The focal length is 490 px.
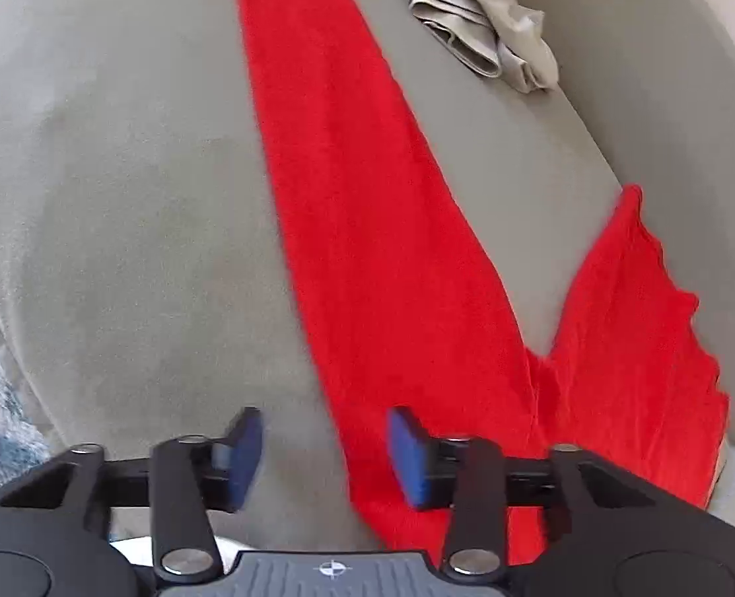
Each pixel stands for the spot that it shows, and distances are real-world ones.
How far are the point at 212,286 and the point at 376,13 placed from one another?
27.2cm

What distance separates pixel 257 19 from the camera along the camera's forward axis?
0.232 m

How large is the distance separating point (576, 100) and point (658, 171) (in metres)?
0.139

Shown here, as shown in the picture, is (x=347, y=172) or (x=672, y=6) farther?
(x=672, y=6)

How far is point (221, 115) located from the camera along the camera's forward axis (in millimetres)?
192

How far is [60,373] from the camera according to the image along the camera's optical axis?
0.141 meters

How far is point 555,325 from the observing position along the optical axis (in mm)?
317

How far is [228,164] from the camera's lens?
186mm

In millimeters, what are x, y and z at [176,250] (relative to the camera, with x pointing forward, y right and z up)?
(163, -67, 17)

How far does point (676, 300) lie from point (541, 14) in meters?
0.353

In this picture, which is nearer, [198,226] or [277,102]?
[198,226]

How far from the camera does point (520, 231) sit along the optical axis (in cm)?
32.9

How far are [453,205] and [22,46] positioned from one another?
0.237 metres

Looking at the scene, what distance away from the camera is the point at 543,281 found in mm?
326

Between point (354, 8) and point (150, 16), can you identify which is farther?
point (354, 8)

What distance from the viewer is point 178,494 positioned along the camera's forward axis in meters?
0.076

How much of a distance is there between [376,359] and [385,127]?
13.2 centimetres

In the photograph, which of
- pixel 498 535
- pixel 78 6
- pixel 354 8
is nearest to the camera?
pixel 498 535

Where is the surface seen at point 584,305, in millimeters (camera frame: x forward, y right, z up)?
(344, 163, -5)

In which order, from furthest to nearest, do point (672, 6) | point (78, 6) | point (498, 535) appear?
point (672, 6), point (78, 6), point (498, 535)

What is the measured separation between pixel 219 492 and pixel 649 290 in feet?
1.627

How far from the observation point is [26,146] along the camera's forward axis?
0.147 metres

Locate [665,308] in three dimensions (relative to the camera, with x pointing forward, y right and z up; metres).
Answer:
(0.473, 0.331, -0.011)
